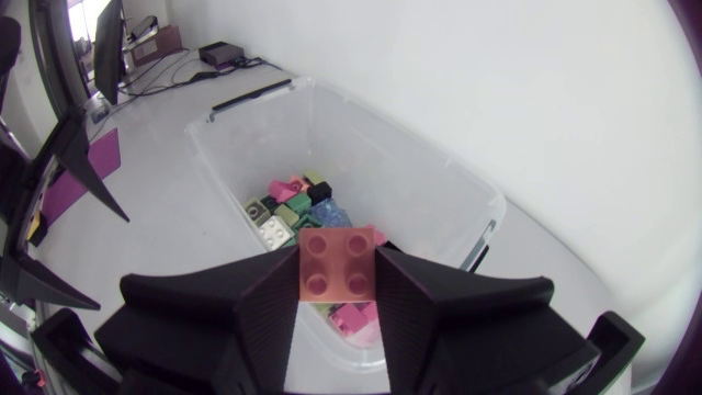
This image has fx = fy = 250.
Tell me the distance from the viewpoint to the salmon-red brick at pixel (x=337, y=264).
98 mm
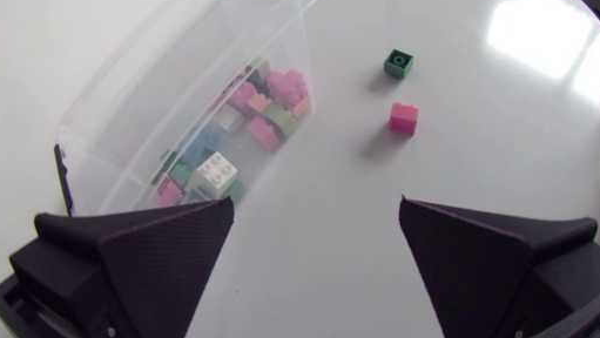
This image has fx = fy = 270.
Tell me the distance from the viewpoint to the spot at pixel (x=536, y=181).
227 mm
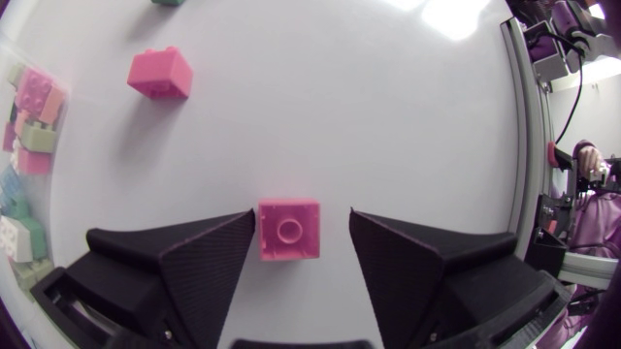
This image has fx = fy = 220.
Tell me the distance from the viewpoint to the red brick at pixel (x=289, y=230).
109 mm
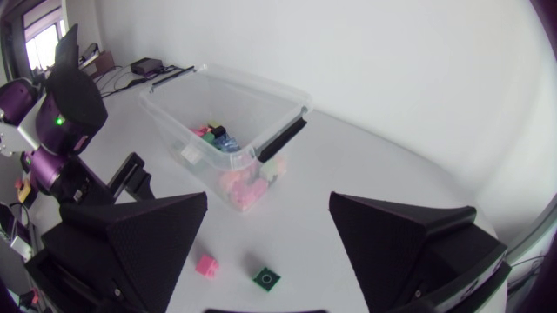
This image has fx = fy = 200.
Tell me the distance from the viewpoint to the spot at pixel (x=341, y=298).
225 mm
